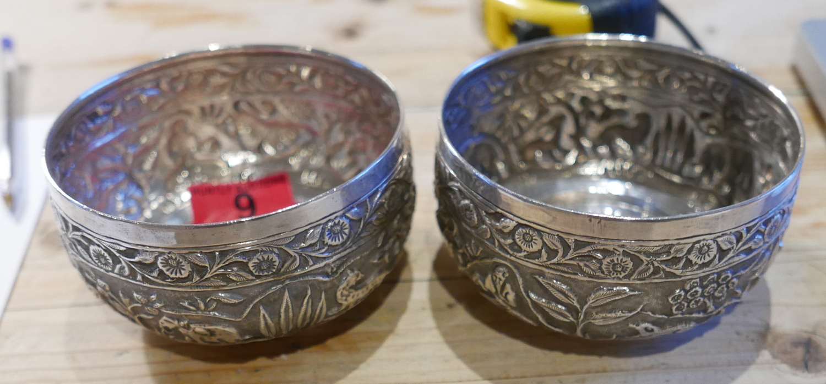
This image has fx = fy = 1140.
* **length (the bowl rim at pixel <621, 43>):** 12 cm
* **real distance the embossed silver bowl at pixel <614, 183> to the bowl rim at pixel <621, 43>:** 5 cm
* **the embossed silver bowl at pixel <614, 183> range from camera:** 42 cm
